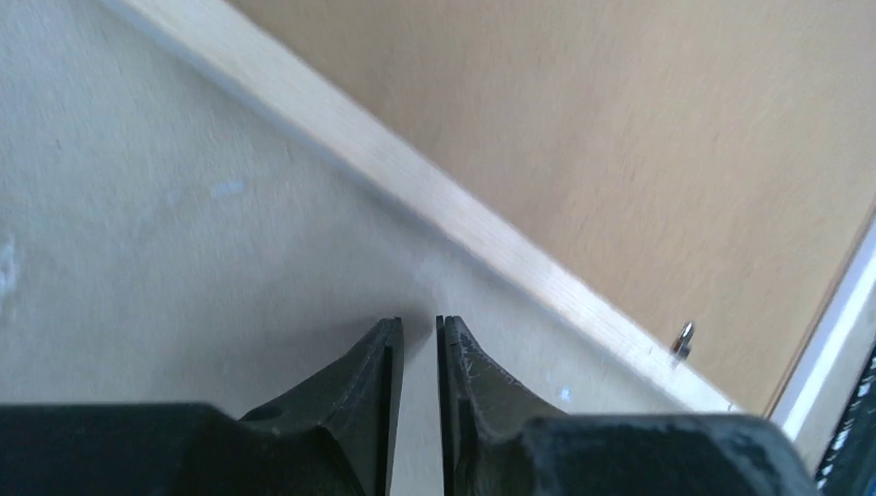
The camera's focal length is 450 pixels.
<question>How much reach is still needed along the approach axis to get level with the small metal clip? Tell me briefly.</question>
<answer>Still 21 millimeters.</answer>
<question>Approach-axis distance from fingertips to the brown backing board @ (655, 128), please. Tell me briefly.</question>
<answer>70 millimeters forward.</answer>
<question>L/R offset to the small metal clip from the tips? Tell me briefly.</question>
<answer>Estimate: 114 millimeters to the right.</answer>
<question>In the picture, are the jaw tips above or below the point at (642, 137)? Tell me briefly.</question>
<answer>The jaw tips appear below the point at (642, 137) in the picture.</answer>
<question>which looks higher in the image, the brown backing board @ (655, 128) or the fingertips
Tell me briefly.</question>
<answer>In the image, the brown backing board @ (655, 128) appears higher than the fingertips.</answer>
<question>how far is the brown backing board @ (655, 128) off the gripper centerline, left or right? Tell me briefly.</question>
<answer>90 millimeters to the right.</answer>
